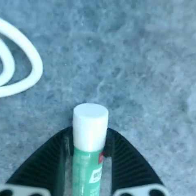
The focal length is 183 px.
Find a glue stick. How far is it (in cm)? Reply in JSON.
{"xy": [90, 122], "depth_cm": 10.7}
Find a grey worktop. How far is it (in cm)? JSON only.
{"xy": [158, 61], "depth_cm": 10.5}
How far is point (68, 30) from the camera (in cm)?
10.0
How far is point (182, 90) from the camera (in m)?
0.112
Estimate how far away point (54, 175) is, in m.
0.086
